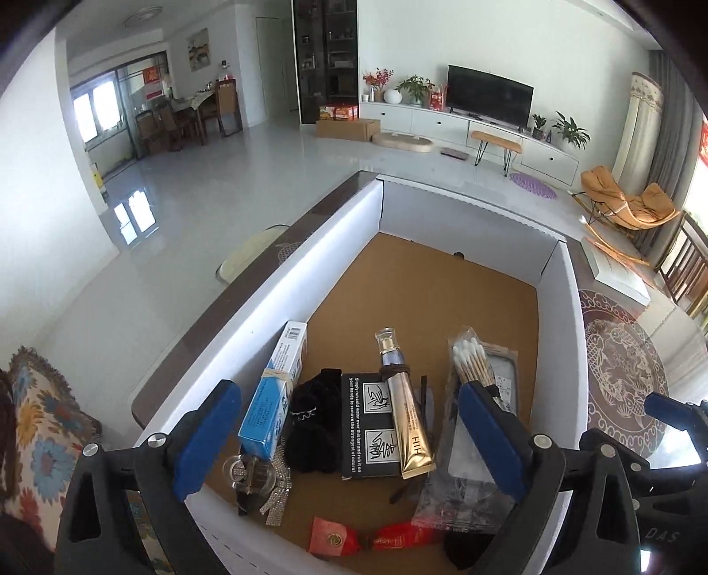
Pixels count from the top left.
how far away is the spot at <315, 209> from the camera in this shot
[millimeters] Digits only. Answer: 523
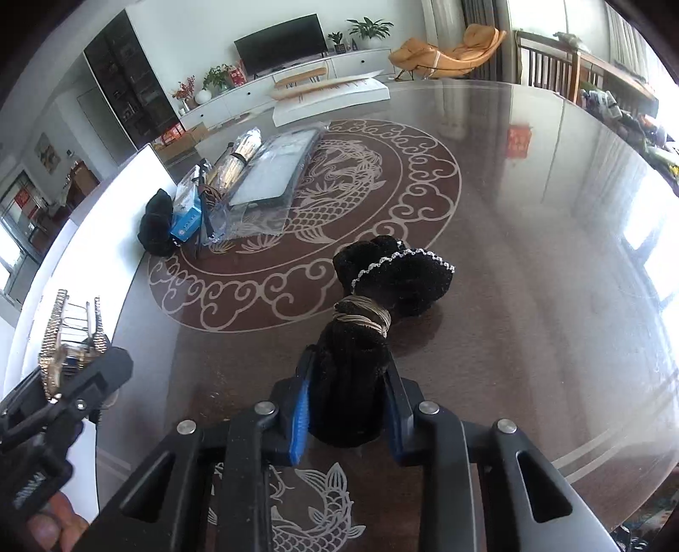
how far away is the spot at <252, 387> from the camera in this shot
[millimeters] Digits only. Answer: 147
